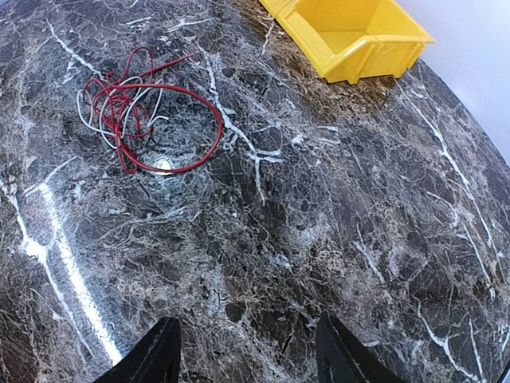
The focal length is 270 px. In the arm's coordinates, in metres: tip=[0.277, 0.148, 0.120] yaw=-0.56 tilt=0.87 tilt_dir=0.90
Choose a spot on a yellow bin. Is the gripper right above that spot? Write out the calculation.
Yellow bin: at (349, 55)
Going straight down, the gripper lands at: (229, 317)
Error right in the image ≈ 0.113 m
Error up in the image ≈ 0.241 m
Image right, in the arm's axes = (cos(yaw), sin(yaw)) = (cos(-0.56), sin(-0.56)) = (0.847, -0.531)
Image up, in the arm's axes = (-sin(yaw), cos(yaw)) = (0.531, 0.847)
Move = error right × image right + error up × image up = 0.113 × (0.847, -0.531) + 0.241 × (0.531, 0.847) = (0.224, 0.144) m
New position = tip + move = (0.277, 0.148) + (0.224, 0.144) = (0.501, 0.292) m
Distance to move = √(0.224² + 0.144²) = 0.266 m
Lined up (within 0.02 m)? 0.266 ≥ 0.02, so no
